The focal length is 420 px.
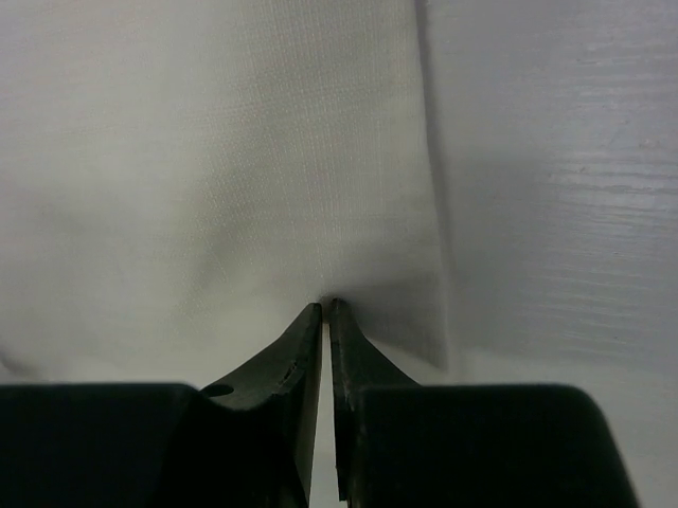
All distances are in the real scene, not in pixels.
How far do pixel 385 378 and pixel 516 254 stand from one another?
0.201ft

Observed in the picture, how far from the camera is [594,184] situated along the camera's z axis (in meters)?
0.10

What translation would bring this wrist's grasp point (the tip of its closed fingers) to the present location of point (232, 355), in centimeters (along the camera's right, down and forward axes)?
(-4.3, 2.4, 3.5)

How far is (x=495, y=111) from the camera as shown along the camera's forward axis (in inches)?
4.05

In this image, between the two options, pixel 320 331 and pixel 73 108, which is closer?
pixel 320 331

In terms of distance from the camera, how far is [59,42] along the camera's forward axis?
5.33 inches

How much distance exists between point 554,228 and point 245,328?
12.0cm

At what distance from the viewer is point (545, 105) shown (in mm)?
98

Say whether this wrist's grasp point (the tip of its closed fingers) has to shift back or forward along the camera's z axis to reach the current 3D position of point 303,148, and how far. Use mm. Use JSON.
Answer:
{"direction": "back", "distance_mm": 25}

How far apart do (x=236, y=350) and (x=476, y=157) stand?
12.7 centimetres

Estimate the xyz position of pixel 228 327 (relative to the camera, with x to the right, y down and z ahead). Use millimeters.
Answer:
(-47, 30, 176)

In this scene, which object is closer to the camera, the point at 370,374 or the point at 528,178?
the point at 370,374

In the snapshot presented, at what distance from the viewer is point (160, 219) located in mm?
159

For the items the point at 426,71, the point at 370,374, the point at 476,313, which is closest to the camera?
the point at 370,374

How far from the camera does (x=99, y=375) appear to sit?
0.771ft

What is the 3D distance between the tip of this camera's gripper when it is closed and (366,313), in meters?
0.01

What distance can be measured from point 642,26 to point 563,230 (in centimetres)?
4.8

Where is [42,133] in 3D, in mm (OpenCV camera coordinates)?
(-114, -47, 158)

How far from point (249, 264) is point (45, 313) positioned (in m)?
0.14

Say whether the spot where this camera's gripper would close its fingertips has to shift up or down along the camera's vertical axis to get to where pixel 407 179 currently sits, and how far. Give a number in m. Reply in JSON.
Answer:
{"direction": "up", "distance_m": 0.041}

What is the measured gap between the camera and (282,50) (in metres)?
0.11

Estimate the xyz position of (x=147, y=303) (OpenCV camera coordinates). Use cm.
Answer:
(-8.6, 2.1, 18.6)

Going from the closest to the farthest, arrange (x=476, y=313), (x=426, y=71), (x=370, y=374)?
(x=370, y=374) < (x=426, y=71) < (x=476, y=313)

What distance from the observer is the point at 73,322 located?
0.22m

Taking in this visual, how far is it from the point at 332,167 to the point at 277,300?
2.30 inches

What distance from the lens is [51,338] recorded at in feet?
0.77

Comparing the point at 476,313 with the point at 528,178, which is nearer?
the point at 528,178
